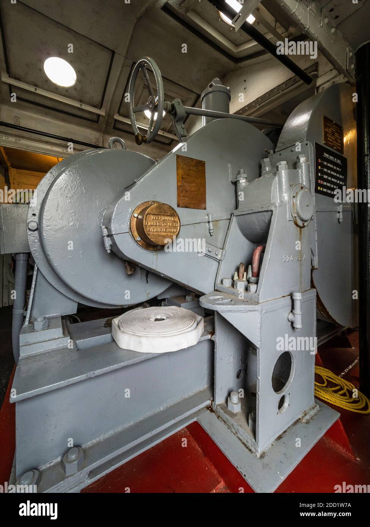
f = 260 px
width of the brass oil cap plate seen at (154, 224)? 18.8 centimeters.
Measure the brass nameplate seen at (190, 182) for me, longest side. 21.3 centimeters.
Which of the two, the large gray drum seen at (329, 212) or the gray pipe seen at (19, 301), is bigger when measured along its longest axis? The large gray drum.
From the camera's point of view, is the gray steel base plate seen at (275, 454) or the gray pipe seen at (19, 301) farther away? The gray pipe.
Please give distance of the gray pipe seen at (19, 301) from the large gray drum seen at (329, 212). 164.2 centimeters.
